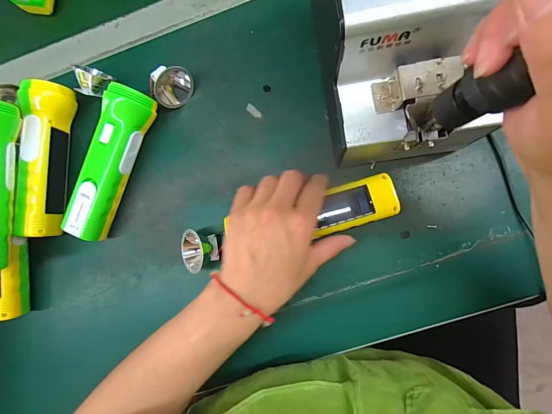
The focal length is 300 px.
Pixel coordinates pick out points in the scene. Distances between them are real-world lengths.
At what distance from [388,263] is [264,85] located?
0.237 metres

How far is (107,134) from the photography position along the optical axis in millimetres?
316

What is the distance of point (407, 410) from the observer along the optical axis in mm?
222

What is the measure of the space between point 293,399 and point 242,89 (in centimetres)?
30.7

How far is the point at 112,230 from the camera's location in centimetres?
34.4

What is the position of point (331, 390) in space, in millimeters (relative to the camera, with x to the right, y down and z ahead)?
(43, 144, 238)

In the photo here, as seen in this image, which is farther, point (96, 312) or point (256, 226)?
point (96, 312)

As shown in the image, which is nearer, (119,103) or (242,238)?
(242,238)

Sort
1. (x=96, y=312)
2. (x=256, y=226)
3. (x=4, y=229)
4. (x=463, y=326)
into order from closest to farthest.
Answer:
1. (x=256, y=226)
2. (x=4, y=229)
3. (x=96, y=312)
4. (x=463, y=326)

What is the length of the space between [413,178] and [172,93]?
0.277m

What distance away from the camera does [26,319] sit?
1.123ft

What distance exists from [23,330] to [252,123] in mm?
350

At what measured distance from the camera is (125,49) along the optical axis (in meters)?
0.372

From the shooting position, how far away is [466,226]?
30.7cm

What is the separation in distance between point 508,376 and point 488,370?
2.3 centimetres

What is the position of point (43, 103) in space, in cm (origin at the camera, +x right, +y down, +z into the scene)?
(-24.8, -11.0, 32.3)

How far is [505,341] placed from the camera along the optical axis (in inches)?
16.64

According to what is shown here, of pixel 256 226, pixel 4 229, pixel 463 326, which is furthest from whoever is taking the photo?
pixel 463 326

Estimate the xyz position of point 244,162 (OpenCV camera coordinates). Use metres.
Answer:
(-0.036, -0.050, 0.342)

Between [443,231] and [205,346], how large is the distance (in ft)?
0.823

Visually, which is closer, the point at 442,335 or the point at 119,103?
the point at 119,103

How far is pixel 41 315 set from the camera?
0.348 metres

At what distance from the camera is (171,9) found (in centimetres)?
36.6
